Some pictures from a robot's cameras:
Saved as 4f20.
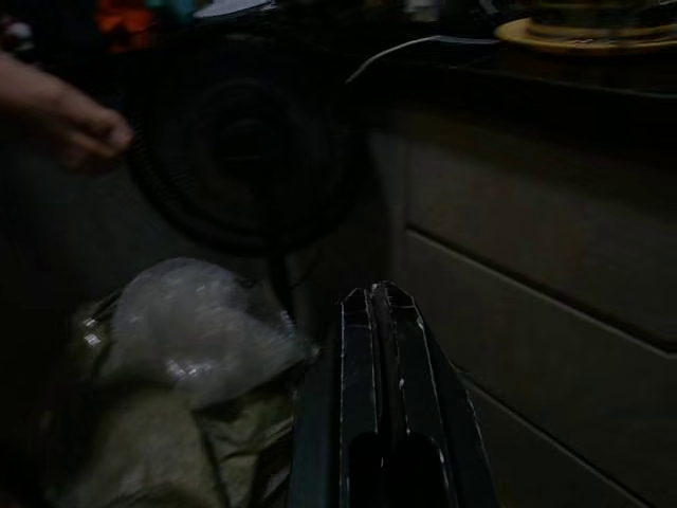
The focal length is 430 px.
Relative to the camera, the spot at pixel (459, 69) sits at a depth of 0.46 m.
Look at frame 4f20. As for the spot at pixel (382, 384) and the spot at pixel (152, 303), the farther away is the spot at pixel (152, 303).
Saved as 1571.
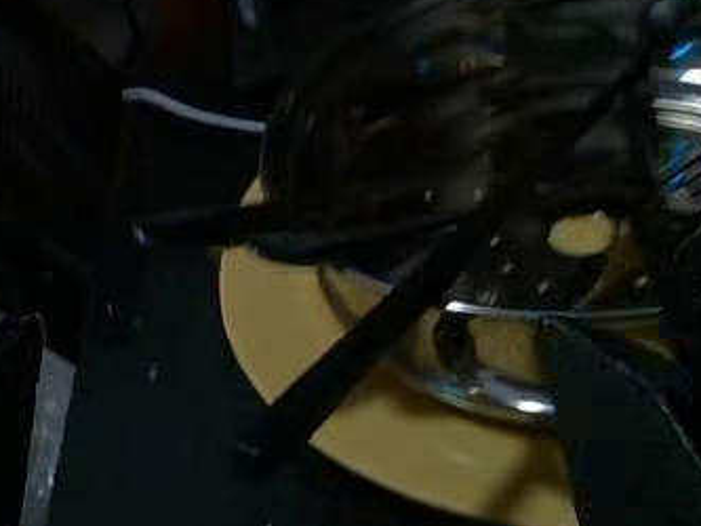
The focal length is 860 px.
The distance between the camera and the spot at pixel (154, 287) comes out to 0.30 m.
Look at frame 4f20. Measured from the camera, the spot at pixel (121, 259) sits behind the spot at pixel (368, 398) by 0.83 m.
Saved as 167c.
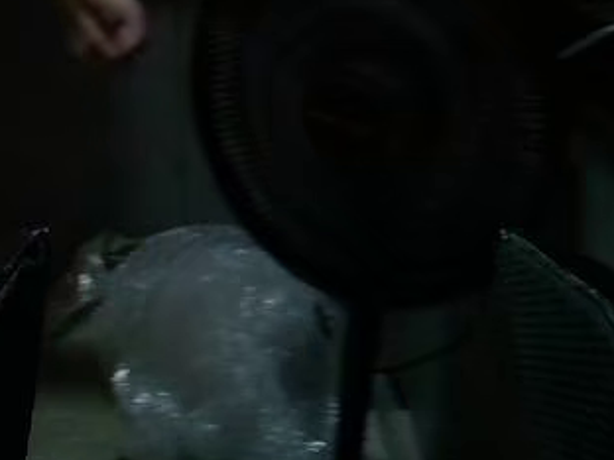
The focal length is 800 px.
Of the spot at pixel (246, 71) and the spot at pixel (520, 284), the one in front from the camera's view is the spot at pixel (520, 284).
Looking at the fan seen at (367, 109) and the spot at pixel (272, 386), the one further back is the spot at pixel (272, 386).
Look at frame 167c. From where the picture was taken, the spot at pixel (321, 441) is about 0.80 m away.
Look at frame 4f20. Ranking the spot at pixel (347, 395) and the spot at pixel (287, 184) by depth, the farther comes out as the spot at pixel (287, 184).
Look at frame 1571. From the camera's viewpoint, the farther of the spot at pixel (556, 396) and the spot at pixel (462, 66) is the spot at pixel (462, 66).
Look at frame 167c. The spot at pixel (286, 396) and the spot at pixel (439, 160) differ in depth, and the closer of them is the spot at pixel (439, 160).
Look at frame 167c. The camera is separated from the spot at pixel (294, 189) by 0.71 m.
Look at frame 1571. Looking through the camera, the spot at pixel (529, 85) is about 0.29 m away.
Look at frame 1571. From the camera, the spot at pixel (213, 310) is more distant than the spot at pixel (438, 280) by 0.10 m.
